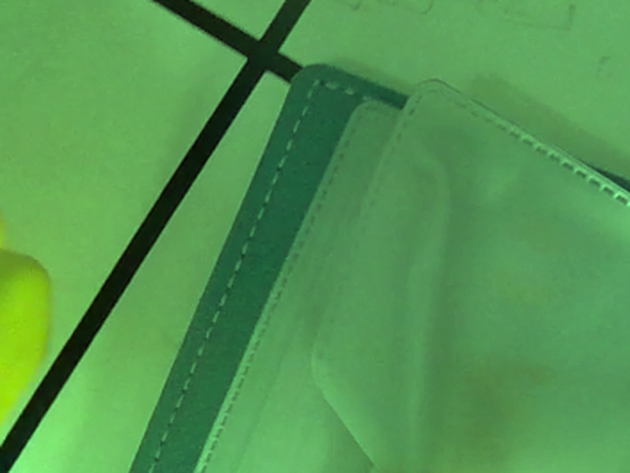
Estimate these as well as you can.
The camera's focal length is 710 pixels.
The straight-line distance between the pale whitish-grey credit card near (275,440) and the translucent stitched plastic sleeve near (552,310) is 1.8 inches.
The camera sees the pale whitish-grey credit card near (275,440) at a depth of 4.3 inches.
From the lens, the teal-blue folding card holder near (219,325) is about 4.5 inches away.
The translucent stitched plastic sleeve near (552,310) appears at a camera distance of 4.0 inches.
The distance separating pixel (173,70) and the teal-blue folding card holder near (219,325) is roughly 1.8 inches.
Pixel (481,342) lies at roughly 4.0 inches from the camera.
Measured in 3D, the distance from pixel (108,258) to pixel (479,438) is 2.7 inches.
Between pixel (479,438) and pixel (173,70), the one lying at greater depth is pixel (173,70).
